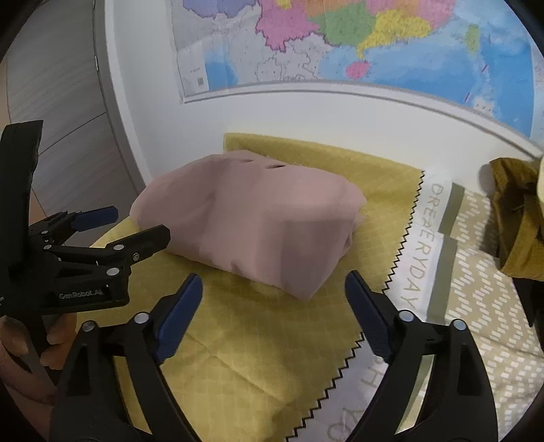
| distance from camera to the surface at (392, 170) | 26.0 cm |
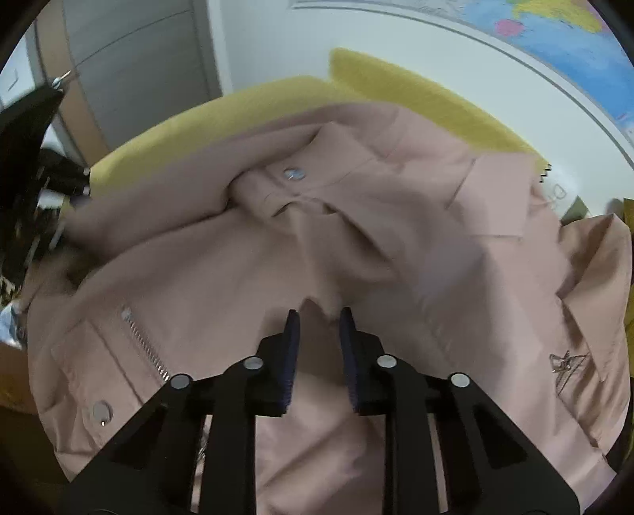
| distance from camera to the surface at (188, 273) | 16.7 cm |
